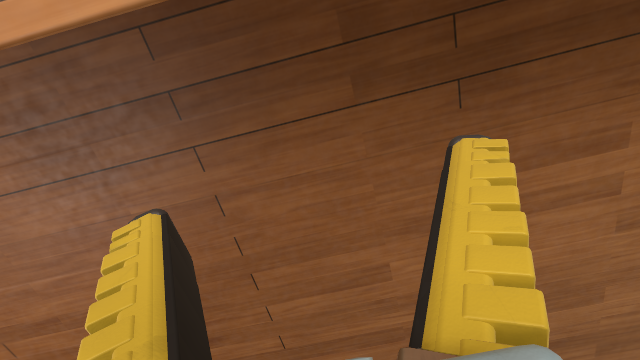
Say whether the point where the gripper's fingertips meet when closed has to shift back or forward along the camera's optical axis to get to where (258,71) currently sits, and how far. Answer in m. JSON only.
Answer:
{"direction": "forward", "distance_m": 1.328}

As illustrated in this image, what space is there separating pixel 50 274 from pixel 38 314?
1.143ft

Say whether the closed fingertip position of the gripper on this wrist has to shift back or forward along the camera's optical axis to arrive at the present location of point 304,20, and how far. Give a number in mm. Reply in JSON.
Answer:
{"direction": "forward", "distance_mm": 1243}

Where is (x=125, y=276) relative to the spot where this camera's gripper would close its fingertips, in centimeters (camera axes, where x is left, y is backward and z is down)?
(5.1, 4.0, 1.8)

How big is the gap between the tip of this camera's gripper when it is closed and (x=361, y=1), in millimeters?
1409

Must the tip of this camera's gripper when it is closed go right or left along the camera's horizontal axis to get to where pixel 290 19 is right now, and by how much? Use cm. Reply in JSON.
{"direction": "left", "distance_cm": 11.1}

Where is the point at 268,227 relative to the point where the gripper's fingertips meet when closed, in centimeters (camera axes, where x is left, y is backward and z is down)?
(26.1, -168.8, 23.5)

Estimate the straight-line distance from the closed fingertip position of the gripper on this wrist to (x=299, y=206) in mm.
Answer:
1641

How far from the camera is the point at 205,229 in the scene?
1.82 m

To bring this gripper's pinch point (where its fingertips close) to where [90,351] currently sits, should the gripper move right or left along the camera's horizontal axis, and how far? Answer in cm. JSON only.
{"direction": "left", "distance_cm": 4.7}

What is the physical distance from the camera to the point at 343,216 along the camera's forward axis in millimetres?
1807

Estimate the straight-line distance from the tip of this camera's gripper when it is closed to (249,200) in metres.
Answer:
1.65

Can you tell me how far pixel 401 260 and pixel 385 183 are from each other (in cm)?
49.7

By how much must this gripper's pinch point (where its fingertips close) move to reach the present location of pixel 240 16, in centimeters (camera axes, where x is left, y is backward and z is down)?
(30.3, -123.1, -64.1)

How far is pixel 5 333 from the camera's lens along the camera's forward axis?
84.27 inches

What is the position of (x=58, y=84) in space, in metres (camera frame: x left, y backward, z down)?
(1.085, -1.474, -0.396)

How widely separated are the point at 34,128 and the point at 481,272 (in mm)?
1981

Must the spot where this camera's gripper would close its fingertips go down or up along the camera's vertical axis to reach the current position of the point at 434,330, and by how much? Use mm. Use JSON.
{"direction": "down", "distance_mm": 17}

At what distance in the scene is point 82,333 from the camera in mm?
2155

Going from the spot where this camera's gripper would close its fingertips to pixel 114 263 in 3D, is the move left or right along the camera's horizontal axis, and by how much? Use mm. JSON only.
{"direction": "left", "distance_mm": 59}
